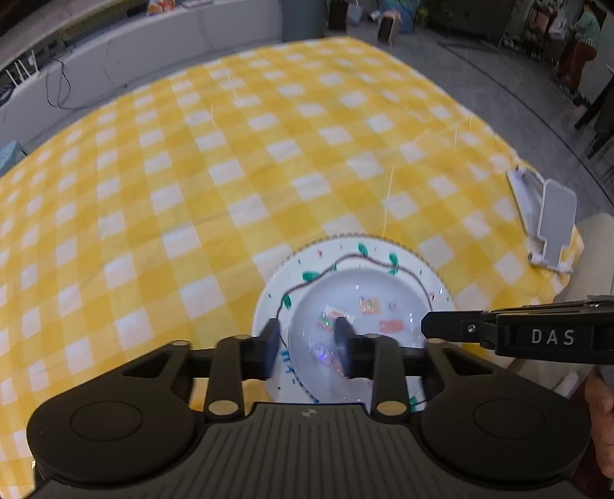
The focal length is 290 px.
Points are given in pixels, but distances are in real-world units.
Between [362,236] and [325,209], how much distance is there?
4.9 centimetres

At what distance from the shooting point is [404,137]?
11.90 inches

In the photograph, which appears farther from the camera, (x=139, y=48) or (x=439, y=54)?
(x=439, y=54)

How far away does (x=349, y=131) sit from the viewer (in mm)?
301

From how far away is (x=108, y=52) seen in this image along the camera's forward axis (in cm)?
86.8

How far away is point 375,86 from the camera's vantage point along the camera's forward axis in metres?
0.36

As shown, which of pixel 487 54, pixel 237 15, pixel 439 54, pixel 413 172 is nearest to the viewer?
pixel 413 172

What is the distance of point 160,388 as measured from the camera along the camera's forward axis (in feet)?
0.20

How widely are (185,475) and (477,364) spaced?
8.1cm

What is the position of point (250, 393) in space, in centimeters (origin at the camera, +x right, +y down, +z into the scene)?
(-3.8, 9.0, 17.2)

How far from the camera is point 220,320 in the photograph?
0.20 meters

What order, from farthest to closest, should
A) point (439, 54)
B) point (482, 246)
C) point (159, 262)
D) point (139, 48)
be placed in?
point (439, 54)
point (139, 48)
point (482, 246)
point (159, 262)

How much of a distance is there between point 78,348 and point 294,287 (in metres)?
0.19

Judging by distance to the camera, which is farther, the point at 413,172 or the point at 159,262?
the point at 413,172

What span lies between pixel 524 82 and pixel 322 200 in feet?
8.61

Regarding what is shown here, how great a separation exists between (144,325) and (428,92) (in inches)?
18.96

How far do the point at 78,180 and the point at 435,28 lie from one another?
9.174 ft

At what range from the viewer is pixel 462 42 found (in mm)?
1762

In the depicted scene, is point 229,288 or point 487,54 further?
point 487,54

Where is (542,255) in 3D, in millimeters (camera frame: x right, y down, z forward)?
(246, -1, 228)

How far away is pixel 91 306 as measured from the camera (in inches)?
7.48

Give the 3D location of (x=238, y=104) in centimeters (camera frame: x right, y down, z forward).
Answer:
(-8.7, -19.2, 31.7)

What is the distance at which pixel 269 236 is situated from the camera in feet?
0.76
